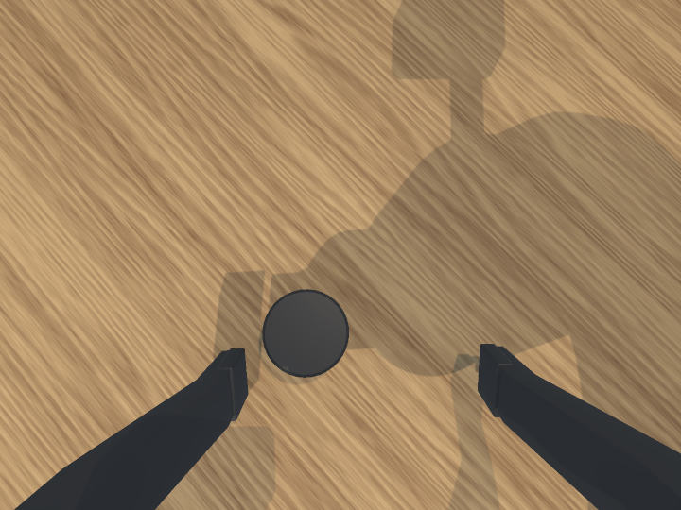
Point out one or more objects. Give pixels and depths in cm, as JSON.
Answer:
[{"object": "cylinder", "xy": [305, 333], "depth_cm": 15.9}]

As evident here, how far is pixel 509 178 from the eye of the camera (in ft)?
0.66

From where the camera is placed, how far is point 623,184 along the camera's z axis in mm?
205

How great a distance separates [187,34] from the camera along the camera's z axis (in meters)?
0.20

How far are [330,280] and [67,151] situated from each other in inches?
5.92

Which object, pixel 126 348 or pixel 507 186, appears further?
pixel 507 186

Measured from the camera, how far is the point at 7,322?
17.2cm

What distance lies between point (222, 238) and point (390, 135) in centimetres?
10.5

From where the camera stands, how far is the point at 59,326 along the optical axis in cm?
17.3

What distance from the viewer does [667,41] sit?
0.737ft

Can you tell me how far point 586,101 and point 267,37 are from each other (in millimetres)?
188

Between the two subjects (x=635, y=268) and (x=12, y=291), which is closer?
(x=12, y=291)

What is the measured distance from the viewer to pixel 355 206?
0.19 meters

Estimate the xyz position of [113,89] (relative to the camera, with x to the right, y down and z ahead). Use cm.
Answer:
(-12.2, -8.9, 19.6)

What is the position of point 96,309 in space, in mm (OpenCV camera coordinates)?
(-116, 26, 175)

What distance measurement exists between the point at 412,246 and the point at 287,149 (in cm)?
8.4

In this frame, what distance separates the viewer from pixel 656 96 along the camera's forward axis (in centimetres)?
21.7
